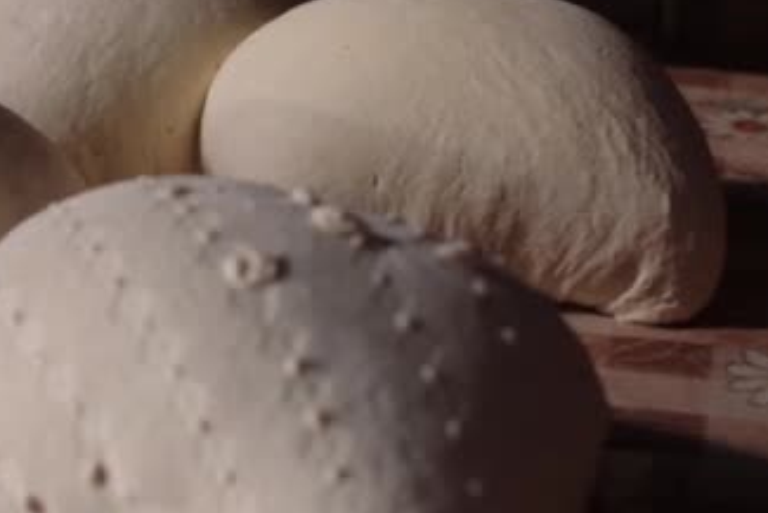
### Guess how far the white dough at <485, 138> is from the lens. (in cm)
91.2 cm

